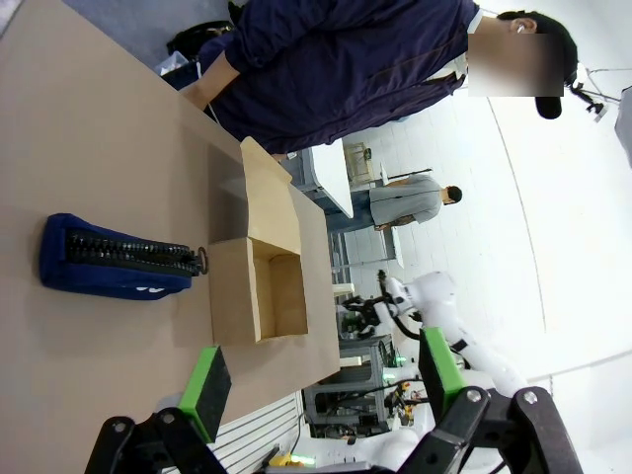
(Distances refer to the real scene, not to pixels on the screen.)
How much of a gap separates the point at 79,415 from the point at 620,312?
4.841 meters

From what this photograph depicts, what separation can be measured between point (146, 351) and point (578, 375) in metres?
4.558

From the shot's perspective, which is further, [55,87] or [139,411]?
[139,411]

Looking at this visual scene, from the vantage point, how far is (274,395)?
0.745 meters

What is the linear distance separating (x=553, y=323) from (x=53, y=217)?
454.5 cm

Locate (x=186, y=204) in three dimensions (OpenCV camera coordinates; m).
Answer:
(-0.222, -0.064, 0.579)

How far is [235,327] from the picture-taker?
582 millimetres

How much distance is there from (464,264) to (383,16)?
3.934 m

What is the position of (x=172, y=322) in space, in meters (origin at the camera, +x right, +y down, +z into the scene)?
(-0.217, 0.120, 0.499)

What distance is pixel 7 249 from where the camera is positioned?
26.5 centimetres

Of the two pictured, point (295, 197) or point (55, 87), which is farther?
point (295, 197)

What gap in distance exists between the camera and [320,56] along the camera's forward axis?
69.4cm

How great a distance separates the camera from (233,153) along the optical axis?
0.763 meters

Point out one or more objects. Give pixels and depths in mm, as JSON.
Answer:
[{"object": "box", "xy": [229, 296], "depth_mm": 593}]

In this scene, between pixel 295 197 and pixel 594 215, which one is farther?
pixel 594 215

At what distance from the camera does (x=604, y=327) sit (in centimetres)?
317.0

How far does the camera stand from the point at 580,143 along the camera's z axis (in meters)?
3.613

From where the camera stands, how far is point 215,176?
684mm
